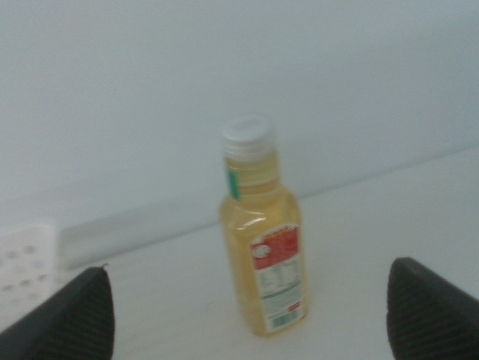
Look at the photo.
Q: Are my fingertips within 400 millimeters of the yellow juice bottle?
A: yes
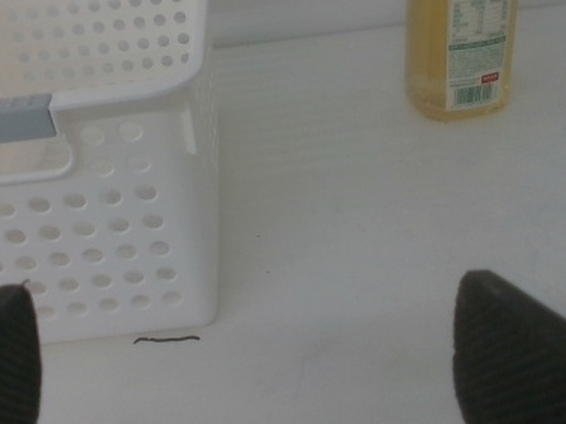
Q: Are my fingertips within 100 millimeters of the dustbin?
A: no
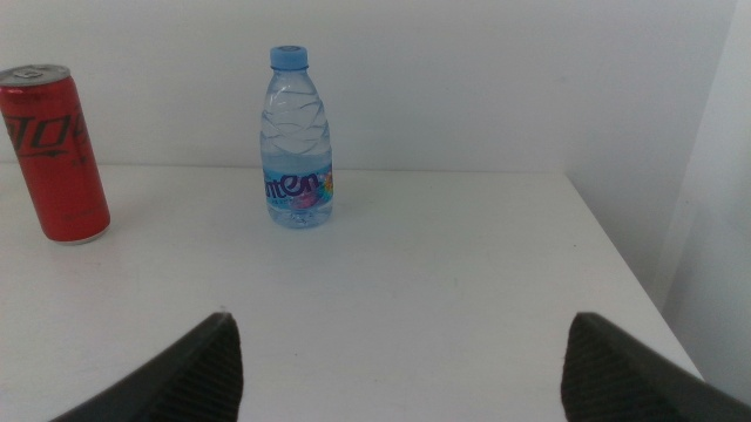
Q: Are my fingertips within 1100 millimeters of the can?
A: yes
